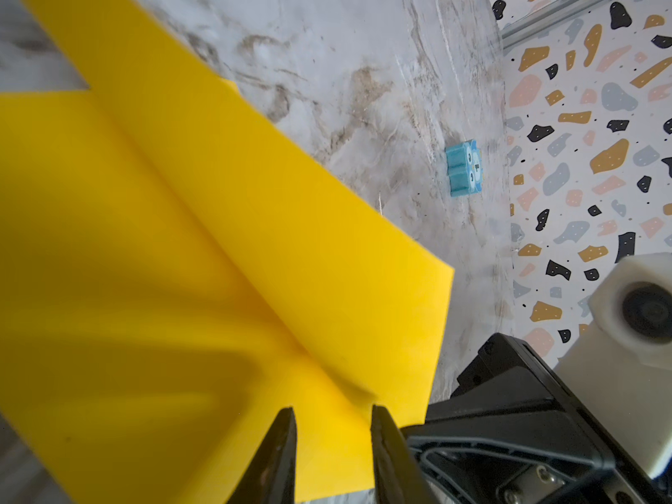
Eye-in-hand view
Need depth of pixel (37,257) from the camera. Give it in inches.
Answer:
The depth is 2.6 in.
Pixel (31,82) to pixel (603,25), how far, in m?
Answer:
They're about 0.813 m apart.
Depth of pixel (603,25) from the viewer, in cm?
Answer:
54.0 cm.
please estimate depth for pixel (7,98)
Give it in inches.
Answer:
Looks like 2.7 in.
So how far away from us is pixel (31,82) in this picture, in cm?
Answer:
That's 7.2 cm.
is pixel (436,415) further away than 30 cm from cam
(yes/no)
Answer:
No.
